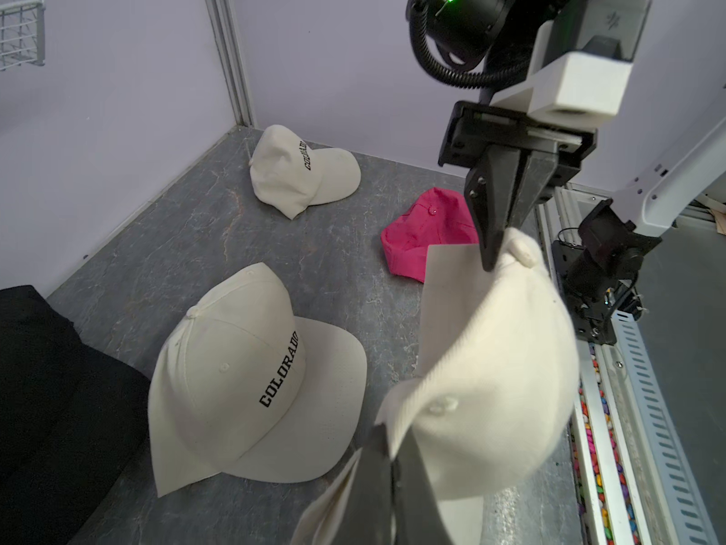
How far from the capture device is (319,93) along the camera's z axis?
0.689m

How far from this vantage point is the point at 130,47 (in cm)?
50.6

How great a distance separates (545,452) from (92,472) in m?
0.390

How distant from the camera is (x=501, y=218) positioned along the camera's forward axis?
0.182 m

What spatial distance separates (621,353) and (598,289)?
9.2 cm

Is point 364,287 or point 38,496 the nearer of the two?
point 38,496

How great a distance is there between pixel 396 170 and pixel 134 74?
0.486 m

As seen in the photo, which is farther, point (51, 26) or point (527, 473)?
point (51, 26)

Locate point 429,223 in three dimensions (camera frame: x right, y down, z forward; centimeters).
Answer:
(11.7, -8.0, 52.2)

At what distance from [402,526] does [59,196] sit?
0.610m

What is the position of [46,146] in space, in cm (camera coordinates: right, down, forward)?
(-42.3, -15.8, 43.5)

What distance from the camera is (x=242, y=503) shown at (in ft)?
1.032

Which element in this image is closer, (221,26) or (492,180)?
(492,180)

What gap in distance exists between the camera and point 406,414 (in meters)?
0.086

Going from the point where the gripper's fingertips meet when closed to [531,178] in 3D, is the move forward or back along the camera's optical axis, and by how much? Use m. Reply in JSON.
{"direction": "forward", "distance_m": 0.087}

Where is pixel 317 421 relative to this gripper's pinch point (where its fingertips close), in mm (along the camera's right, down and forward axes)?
(-57, 111, 262)

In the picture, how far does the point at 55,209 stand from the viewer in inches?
18.06

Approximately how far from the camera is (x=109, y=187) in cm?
52.2

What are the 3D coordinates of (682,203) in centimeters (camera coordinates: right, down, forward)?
(37.4, -7.6, 33.2)

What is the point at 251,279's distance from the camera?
14.16 inches

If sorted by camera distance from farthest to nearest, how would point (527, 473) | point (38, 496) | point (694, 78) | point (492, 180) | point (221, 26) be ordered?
1. point (221, 26)
2. point (694, 78)
3. point (38, 496)
4. point (492, 180)
5. point (527, 473)

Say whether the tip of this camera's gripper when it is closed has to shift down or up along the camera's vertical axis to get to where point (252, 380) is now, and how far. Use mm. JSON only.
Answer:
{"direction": "down", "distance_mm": 51}

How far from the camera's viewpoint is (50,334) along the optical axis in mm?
333

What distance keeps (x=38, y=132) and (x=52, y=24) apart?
0.425 ft

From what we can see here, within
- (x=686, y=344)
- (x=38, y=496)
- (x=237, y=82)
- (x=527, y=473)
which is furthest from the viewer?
(x=237, y=82)

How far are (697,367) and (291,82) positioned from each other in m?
0.886

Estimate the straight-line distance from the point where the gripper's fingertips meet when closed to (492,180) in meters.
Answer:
0.153
